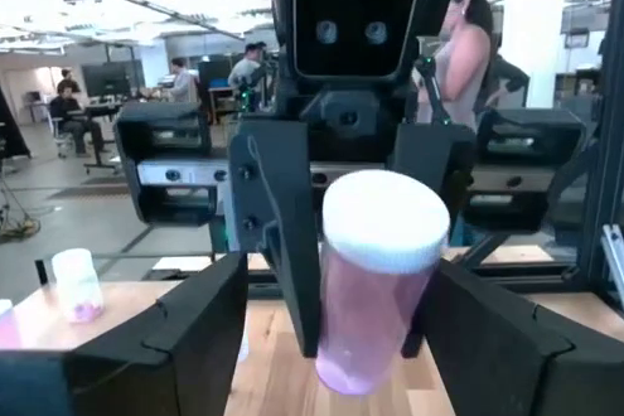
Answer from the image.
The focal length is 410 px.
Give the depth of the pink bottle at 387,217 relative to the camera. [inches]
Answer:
3.4 inches.
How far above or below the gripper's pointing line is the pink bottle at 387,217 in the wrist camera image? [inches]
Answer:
Up: 0.9 inches.
